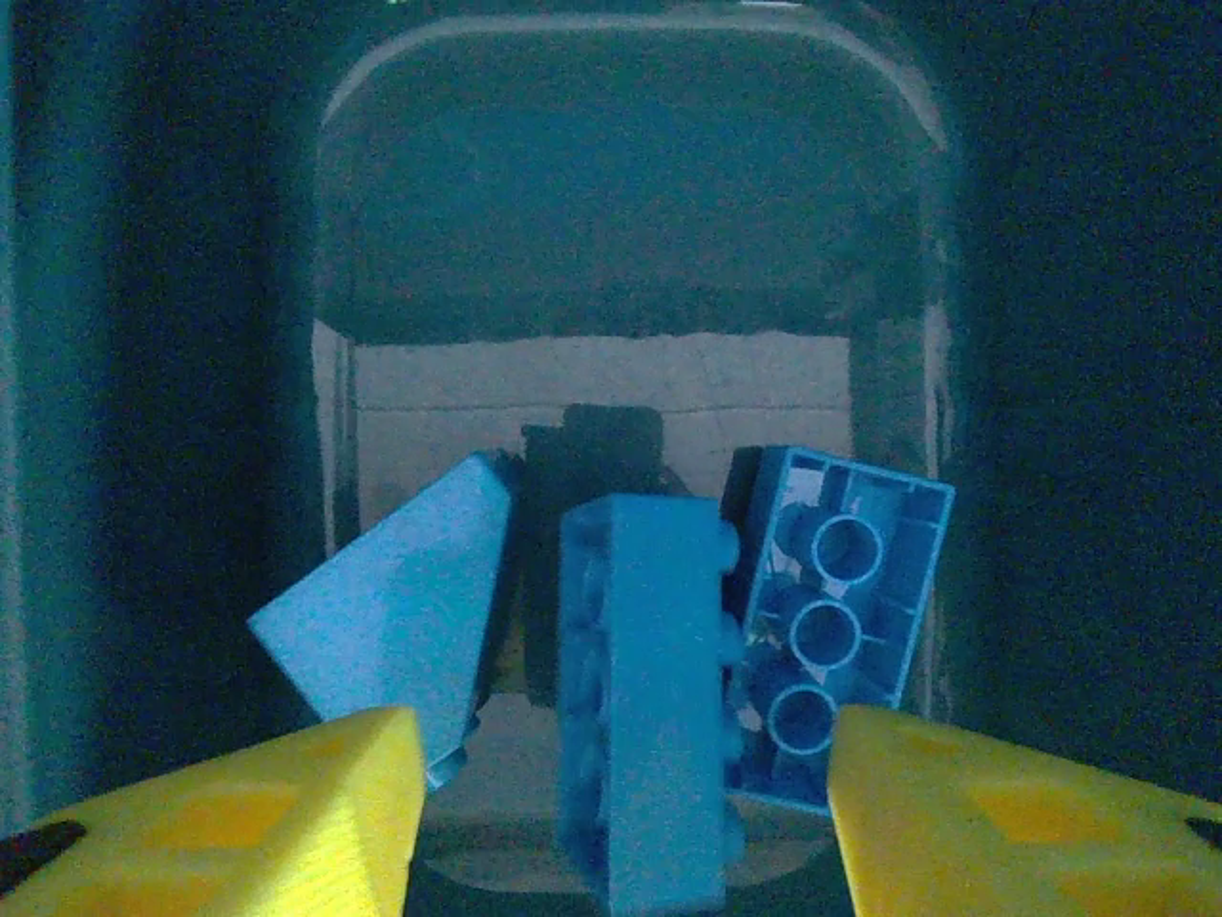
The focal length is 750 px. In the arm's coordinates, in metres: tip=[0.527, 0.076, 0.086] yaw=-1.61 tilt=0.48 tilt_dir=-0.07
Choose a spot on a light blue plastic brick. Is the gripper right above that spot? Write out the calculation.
Light blue plastic brick: pixel (384, 625)
Spot straight below the gripper: (618, 638)
Gap right in the picture ~ -0.038 m
Gap up in the picture ~ 0.009 m
Picture right, in the arm's axes = (cos(yaw), sin(yaw)) = (cos(-1.61), sin(-1.61)) = (-0.039, -0.999)
Picture up, in the arm's axes = (-sin(yaw), cos(yaw)) = (0.999, -0.039)
Move = gap right * picture right + gap up * picture up = -0.038 * (-0.039, -0.999) + 0.009 * (0.999, -0.039) = (0.010, 0.038) m
New position = tip + move = (0.527, 0.076) + (0.010, 0.038) = (0.537, 0.114) m
Distance to move = sqrt(0.010**2 + 0.038**2) = 0.039 m
Lined up (within 0.02 m)? 0.039 >= 0.02, so no
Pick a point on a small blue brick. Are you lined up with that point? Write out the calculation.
Small blue brick: pixel (829, 587)
Spot straight below the gripper: (618, 638)
Gap right in the picture ~ 0.039 m
Gap up in the picture ~ 0.013 m
Picture right, in the arm's axes = (cos(yaw), sin(yaw)) = (cos(-1.61), sin(-1.61)) = (-0.039, -0.999)
Picture up, in the arm's axes = (-sin(yaw), cos(yaw)) = (0.999, -0.039)
Move = gap right * picture right + gap up * picture up = 0.039 * (-0.039, -0.999) + 0.013 * (0.999, -0.039) = (0.011, -0.039) m
New position = tip + move = (0.527, 0.076) + (0.011, -0.039) = (0.538, 0.037) m
Distance to move = sqrt(0.011**2 + (-0.039)**2) = 0.041 m
Lined up (within 0.02 m)? 0.041 >= 0.02, so no
